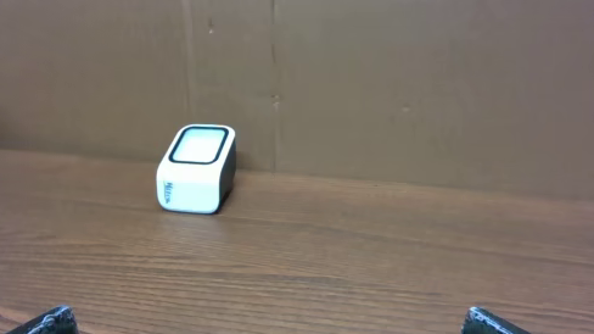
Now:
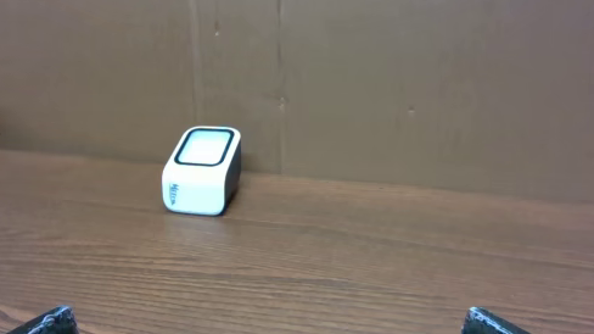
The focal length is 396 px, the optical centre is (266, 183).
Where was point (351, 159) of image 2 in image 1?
[345, 156]
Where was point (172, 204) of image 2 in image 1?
[166, 202]
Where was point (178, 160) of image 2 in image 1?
[172, 158]
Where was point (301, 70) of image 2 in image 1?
[295, 67]
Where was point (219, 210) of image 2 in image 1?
[214, 208]
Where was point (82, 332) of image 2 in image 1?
[79, 331]
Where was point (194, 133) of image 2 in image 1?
[188, 131]
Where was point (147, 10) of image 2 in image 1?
[141, 8]
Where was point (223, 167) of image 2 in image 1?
[217, 165]
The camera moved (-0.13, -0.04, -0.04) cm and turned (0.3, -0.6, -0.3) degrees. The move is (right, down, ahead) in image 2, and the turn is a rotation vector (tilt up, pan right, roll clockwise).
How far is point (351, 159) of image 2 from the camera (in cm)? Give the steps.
Same point in image 1: (345, 156)
Lens distortion: small
Corrected for the turn = (345, 156) rotated by (-0.3, 0.6, 0.3) degrees = (349, 158)
Parallax in x = 349 - 351 = -2 px, too small to triangulate
Estimated depth: about 62.2 cm
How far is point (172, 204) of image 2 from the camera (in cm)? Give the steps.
Same point in image 1: (166, 202)
Lens distortion: small
Corrected for the turn = (166, 202) rotated by (-0.3, 0.6, 0.3) degrees = (170, 204)
Parallax in x = 170 - 172 = -2 px, too small to triangulate
Estimated depth: about 54.2 cm
